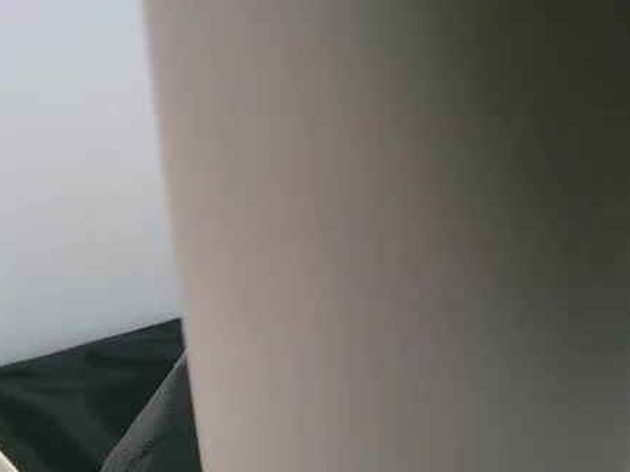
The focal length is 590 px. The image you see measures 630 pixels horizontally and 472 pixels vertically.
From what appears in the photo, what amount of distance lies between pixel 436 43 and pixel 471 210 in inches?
0.50

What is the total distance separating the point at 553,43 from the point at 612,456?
0.044 meters

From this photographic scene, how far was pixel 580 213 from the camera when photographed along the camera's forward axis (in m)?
0.048

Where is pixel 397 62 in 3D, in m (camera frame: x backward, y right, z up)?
(-0.045, 0.006, 0.013)

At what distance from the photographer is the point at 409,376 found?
0.167 ft

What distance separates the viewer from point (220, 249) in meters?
0.056

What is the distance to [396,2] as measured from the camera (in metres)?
0.044

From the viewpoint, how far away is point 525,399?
0.173ft

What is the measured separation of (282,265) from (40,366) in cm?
52.5

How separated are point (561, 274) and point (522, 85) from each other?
0.016 m

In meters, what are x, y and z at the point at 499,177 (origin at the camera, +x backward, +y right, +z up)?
(-0.046, 0.014, 0.004)

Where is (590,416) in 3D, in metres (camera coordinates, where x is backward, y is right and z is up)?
(-0.057, 0.027, -0.018)

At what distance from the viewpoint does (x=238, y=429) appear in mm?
60

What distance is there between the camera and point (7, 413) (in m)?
0.445

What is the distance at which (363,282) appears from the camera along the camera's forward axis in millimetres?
49

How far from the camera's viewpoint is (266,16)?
0.157 feet
